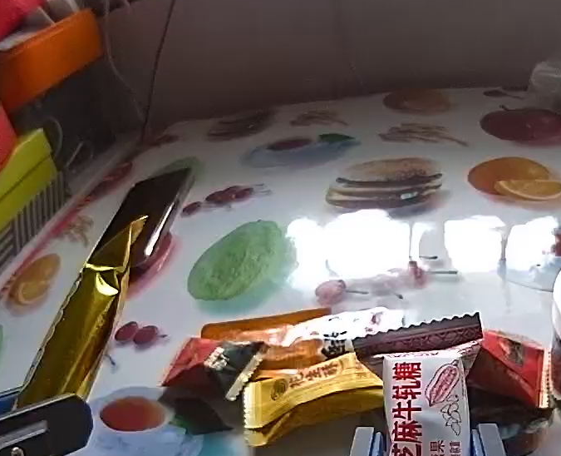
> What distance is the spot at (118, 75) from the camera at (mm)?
717 mm.
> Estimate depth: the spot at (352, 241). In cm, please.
About 35 cm from the camera.
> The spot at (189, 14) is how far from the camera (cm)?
Estimated at 66 cm.
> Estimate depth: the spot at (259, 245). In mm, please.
It's roughly 383 mm from the lens.
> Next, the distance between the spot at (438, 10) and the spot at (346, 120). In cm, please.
About 18 cm.
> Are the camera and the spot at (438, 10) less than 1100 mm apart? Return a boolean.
True
